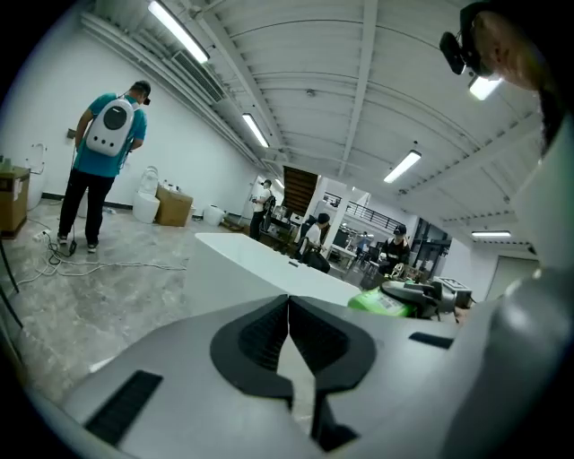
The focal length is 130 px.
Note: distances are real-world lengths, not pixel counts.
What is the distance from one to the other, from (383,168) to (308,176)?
2.57 m

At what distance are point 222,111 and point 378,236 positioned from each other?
34.271ft

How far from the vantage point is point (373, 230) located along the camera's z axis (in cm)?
849.2

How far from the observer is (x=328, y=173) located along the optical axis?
12.951ft

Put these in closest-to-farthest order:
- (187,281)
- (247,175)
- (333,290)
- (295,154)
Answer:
(187,281) < (333,290) < (295,154) < (247,175)

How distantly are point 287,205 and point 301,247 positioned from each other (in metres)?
4.18

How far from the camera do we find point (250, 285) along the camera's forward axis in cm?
78.4

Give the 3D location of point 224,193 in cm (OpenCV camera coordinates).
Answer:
(-214.2, -126.1, 438.6)

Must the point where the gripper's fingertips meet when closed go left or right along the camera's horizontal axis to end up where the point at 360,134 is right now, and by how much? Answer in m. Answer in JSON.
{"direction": "right", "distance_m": 1.393}

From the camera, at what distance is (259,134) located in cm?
276.5

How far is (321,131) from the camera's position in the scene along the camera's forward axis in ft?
8.06

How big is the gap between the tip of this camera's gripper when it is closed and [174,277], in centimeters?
155.9

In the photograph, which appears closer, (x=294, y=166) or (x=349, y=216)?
(x=294, y=166)

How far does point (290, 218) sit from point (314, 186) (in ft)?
5.00

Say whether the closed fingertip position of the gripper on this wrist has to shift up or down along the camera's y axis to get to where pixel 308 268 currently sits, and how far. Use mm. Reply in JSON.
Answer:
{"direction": "down", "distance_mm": 348}

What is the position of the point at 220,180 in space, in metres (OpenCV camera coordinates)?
(-2.135, -1.579, 3.984)

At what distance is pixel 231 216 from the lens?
5.21 m

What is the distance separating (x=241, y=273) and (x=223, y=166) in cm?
418.8

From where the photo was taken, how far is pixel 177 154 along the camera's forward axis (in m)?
2.39

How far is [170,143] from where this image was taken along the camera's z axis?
2129 mm

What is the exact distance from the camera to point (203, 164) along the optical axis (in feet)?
10.39

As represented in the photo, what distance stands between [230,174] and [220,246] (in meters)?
3.93

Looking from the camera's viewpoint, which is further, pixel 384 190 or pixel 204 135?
pixel 384 190

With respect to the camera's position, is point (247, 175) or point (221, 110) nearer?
point (221, 110)

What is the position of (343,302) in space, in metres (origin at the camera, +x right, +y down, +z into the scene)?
(0.562, 0.727, 1.191)

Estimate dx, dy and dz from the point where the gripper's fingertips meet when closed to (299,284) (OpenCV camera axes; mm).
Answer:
(123, 518, 1226)

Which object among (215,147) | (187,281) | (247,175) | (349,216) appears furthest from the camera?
(349,216)
